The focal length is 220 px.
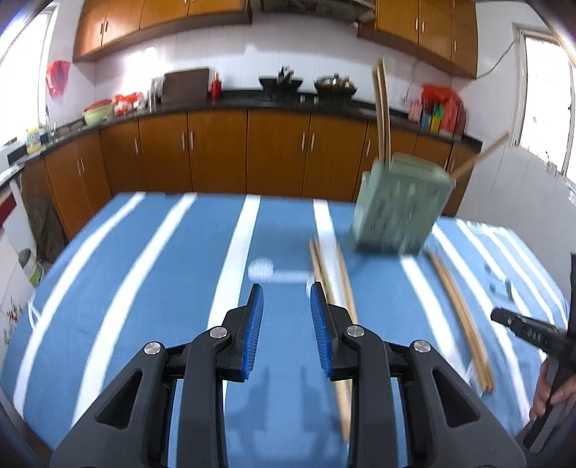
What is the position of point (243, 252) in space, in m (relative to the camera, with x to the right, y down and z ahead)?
(-0.060, 0.026, 0.303)

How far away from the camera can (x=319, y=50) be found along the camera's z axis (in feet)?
4.34

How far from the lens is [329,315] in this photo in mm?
90

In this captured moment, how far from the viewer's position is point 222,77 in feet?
4.62

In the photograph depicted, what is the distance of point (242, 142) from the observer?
1.25m

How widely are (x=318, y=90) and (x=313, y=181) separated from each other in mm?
671

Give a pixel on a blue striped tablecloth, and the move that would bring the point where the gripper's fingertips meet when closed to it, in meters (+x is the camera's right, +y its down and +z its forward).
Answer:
(151, 274), offset (-0.176, 0.018, 0.117)

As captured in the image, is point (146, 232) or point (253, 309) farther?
point (146, 232)

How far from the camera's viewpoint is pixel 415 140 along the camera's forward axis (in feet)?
4.19

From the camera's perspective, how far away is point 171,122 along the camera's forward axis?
1.11 metres

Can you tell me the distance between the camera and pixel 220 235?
32.5cm

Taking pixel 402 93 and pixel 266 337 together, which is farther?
pixel 402 93

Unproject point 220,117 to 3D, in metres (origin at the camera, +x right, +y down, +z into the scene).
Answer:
(-0.395, -0.686, 1.140)

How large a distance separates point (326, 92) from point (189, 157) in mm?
1023

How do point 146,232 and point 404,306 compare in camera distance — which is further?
point 146,232

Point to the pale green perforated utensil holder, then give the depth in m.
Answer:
(400, 205), 0.266 m

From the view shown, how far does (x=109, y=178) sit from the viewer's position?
124.8cm

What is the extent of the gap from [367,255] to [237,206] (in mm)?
239

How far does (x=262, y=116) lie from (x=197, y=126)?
0.40 metres
